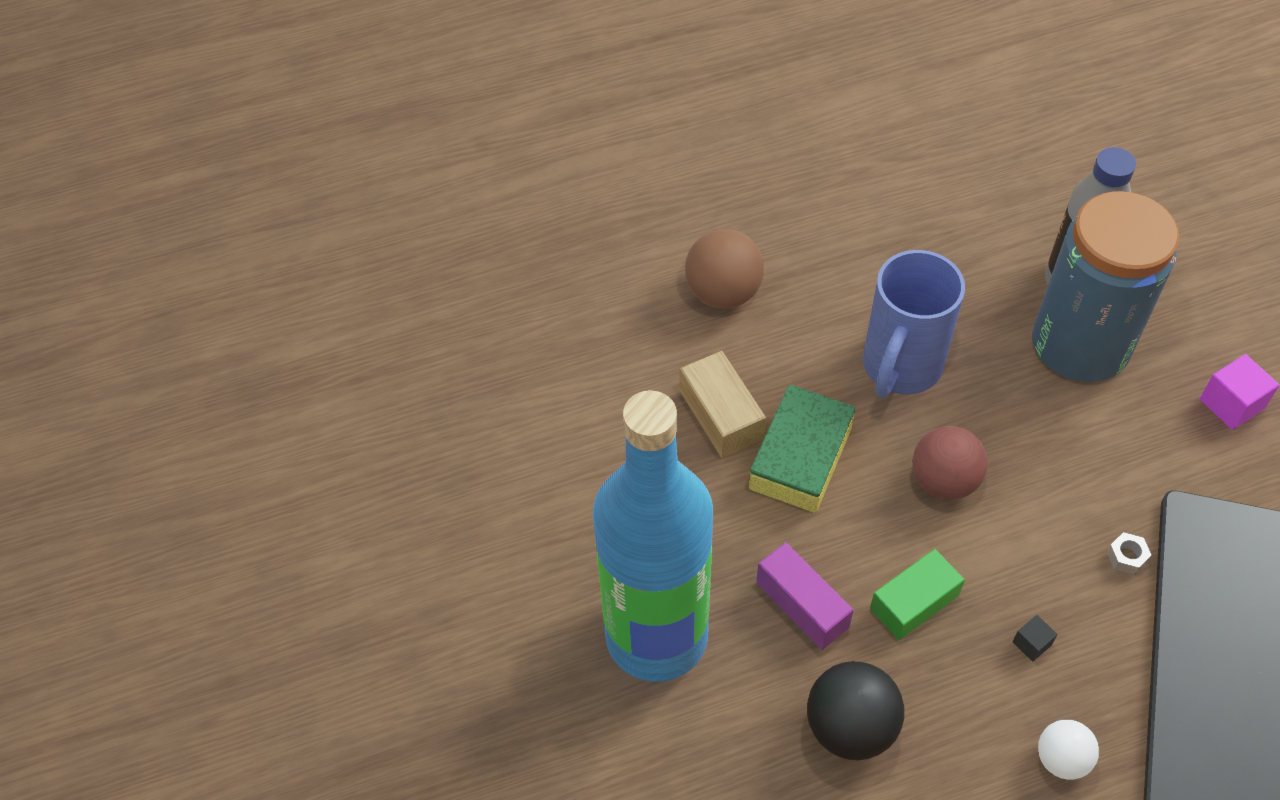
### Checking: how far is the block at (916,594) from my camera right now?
Looks like 103 centimeters.

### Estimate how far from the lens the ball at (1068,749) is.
The camera is 96 centimeters from the ball at (1068,749).

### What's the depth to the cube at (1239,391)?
That's 111 centimeters.

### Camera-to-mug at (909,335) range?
109 centimeters or so.

